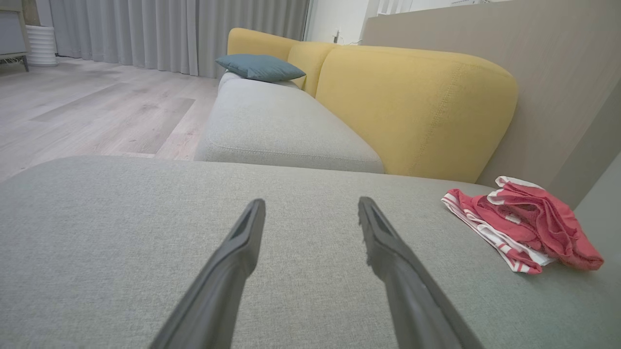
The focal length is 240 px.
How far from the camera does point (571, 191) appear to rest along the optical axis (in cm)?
67.9

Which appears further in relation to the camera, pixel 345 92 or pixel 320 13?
pixel 320 13

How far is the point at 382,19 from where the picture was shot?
1489 millimetres

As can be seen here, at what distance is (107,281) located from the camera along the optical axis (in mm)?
200

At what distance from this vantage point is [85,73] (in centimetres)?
226.6

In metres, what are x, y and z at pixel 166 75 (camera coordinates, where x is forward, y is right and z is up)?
(2.916, -1.812, 1.381)

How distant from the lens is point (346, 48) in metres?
1.318

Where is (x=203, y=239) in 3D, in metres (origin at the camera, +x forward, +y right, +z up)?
(0.261, -0.119, -0.060)

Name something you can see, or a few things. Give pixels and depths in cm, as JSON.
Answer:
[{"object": "teal pillow", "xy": [259, 67], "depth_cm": 158.1}, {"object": "garment", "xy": [524, 222], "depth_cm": 36.2}]

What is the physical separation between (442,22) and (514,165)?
72.4 centimetres

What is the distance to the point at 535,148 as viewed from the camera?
671 millimetres

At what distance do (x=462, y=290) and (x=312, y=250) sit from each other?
18.1 centimetres

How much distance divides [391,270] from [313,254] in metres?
0.207

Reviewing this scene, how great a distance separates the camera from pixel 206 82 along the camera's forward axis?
3002mm

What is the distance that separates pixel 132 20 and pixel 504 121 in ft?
13.142

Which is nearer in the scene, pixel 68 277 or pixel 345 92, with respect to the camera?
pixel 68 277

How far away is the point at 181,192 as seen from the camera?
330 millimetres
